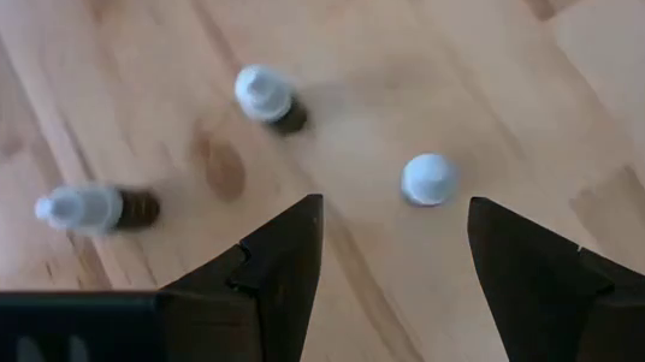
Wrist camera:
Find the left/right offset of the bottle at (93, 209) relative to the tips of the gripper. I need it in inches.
4.3 inches left.
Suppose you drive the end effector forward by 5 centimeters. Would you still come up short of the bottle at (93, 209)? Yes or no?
No.
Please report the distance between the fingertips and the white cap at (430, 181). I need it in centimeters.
About 2.0 centimeters.
